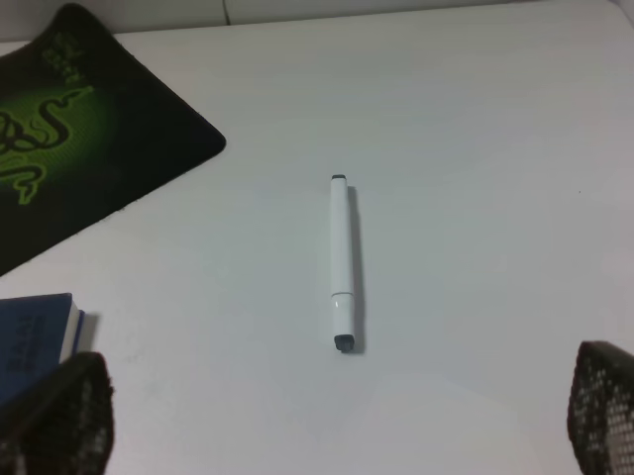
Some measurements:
The pen: nearer than 0.2 m to the end effector's fingertips? True or false?
Answer: false
Looking at this frame, should the TCP go left to align with the notebook? True or false?
Answer: true
What's the camera's distance to the notebook?
Answer: 0.404 m
